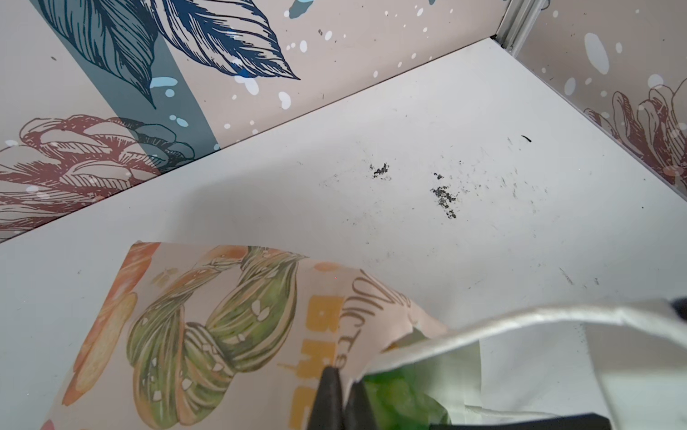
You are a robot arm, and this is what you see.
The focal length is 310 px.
For this image, is the camera closer to point 571,199 or not, when compared with point 27,397?
No

Point 462,2 is it farther from camera than point 561,289?
Yes

Point 93,179 — depth?
In this image, the depth of point 93,179 is roughly 388 mm.

Estimate the distance between the camera and point 541,366.
The depth at point 541,366 is 320 mm.

From where this photo was taken, how far away is point 4,351?
Measured from the camera, point 4,351 is 315 mm away.

Please compute the straight-line distance between point 462,2 and point 571,199.
The real-world distance between point 462,2 and point 571,199 is approximately 330 mm.

